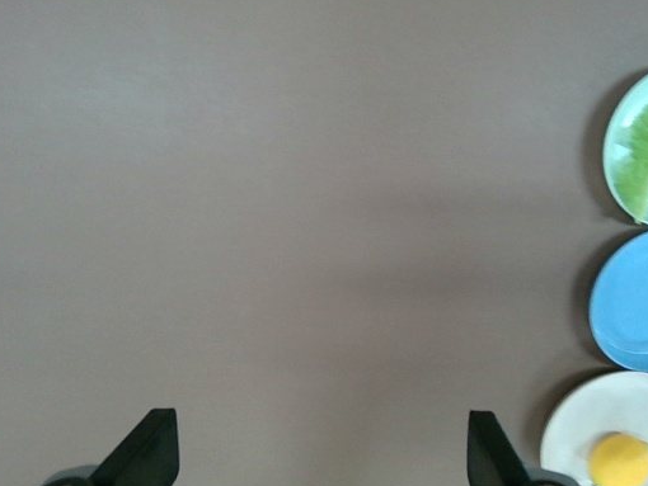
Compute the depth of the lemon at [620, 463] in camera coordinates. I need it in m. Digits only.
0.641

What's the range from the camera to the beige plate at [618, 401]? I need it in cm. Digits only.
65.7

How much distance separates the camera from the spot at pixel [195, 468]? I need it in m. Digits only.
0.663

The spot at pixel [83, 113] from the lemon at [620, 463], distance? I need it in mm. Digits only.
815

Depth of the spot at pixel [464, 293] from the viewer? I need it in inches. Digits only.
24.6

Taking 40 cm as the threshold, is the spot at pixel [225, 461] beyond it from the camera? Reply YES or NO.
YES

